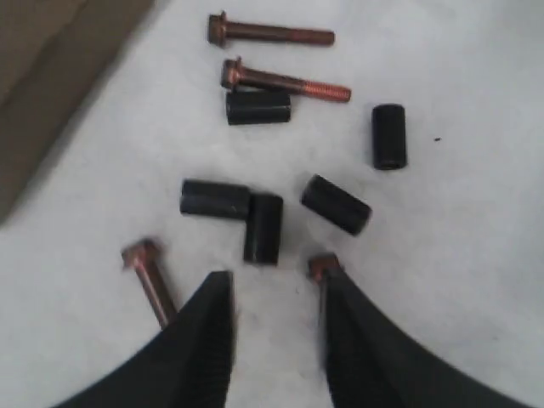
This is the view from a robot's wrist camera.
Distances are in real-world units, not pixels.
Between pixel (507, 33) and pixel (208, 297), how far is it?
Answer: Just about 28.6 centimeters.
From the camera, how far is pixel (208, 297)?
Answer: Approximately 9.8 centimeters.
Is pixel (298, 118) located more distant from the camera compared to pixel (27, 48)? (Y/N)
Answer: Y
